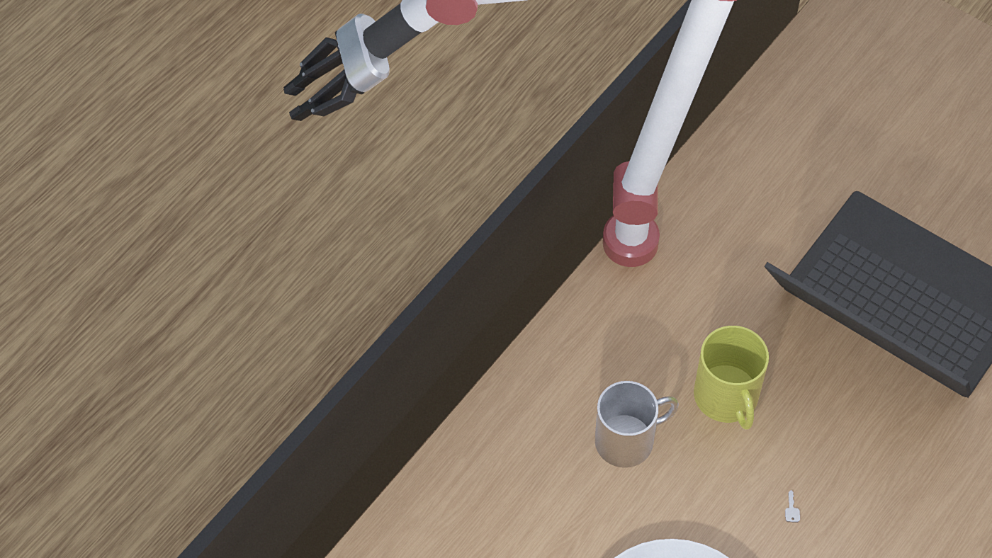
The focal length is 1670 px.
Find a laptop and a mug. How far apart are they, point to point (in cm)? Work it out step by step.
Laptop: pixel (900, 291), depth ≈ 243.6 cm
Mug: pixel (732, 365), depth ≈ 238.4 cm
Gap in the image plane ≈ 27.3 cm
Depth gap = 243.6 - 238.4 = 5.2 cm
Straight-line distance = sqrt(gap in the image plane^2 + depth gap^2) = sqrt(27.3^2 + 5.2^2) = 27.8 cm
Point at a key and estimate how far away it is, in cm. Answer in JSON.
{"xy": [791, 510], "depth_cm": 227.3}
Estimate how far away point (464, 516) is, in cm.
228.0
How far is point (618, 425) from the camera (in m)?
2.34
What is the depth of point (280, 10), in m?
3.88
